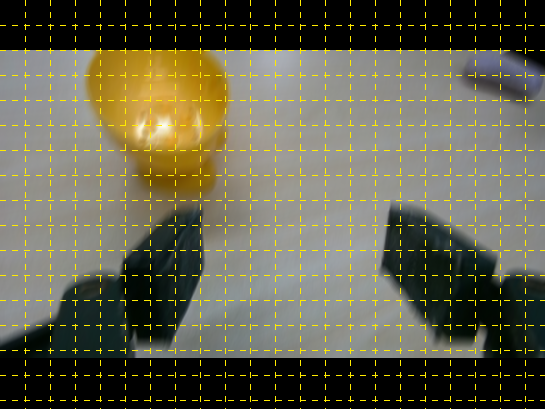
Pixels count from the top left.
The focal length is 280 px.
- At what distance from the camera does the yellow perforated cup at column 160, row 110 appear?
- 18.8 centimeters
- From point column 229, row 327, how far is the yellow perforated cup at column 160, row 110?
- 14.5 centimeters
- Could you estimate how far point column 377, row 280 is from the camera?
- 16.4 centimeters
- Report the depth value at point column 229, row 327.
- 13.3 centimeters
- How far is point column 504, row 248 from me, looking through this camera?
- 19.9 centimeters
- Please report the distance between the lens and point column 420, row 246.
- 8.0 centimeters
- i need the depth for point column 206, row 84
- 18.9 centimeters
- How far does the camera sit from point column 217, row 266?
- 15.2 centimeters
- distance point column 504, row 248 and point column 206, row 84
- 24.1 centimeters
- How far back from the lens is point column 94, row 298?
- 6.1 centimeters
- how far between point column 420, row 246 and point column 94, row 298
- 8.4 centimeters
